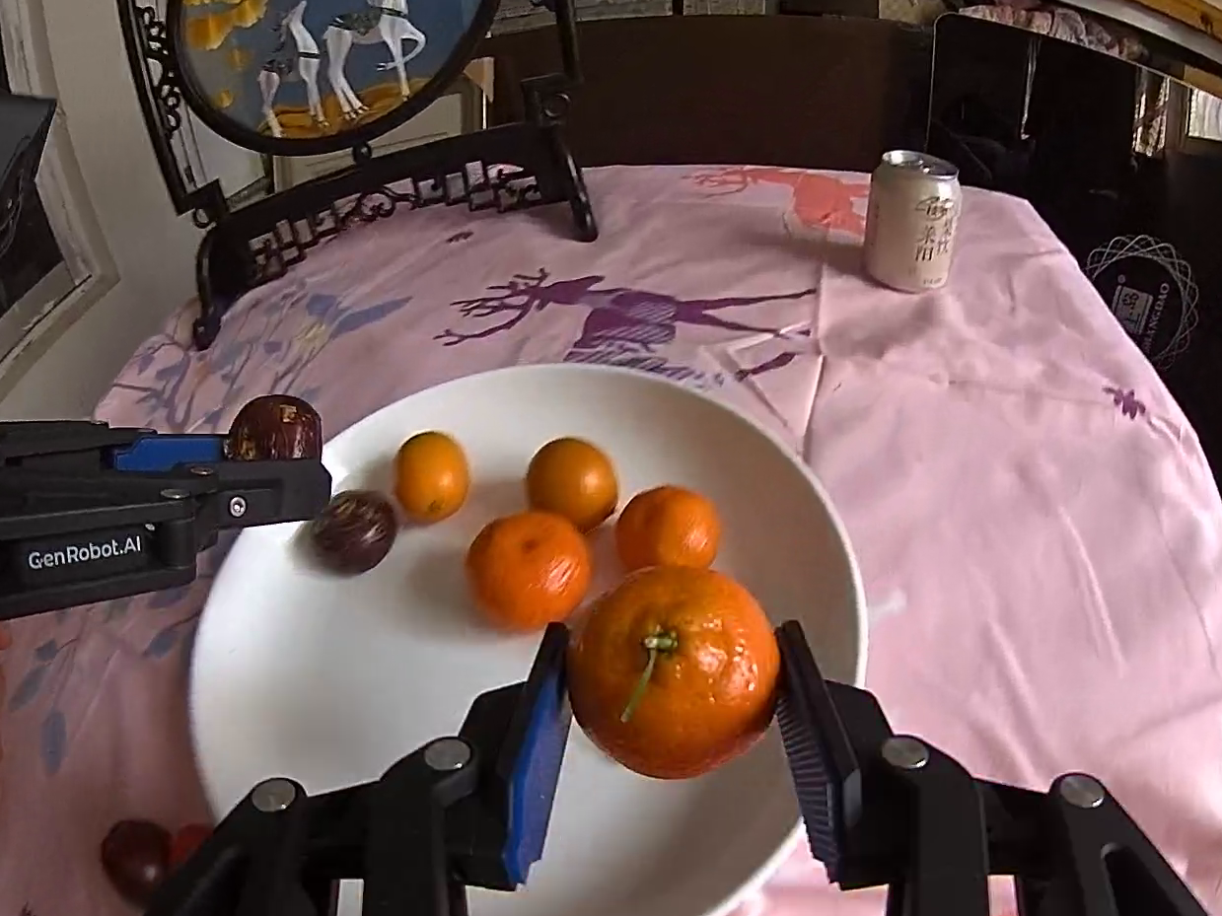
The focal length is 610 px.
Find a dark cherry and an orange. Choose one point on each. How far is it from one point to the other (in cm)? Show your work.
Dark cherry: pixel (354, 529), depth ≈ 22.7 cm
Orange: pixel (673, 663), depth ≈ 9.7 cm
Difference in the image plane ≈ 13.4 cm
Depth difference = 22.7 - 9.7 = 13.0 cm
Distance = √(difference in the image plane² + depth difference²) = √(13.4² + 13.0²) = 18.7 cm
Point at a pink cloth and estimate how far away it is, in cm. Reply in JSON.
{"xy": [1061, 600], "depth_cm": 21.1}
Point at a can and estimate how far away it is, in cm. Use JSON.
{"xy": [913, 204], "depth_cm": 34.0}
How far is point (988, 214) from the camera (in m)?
0.482
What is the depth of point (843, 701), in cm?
9.0
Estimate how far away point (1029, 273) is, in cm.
39.6
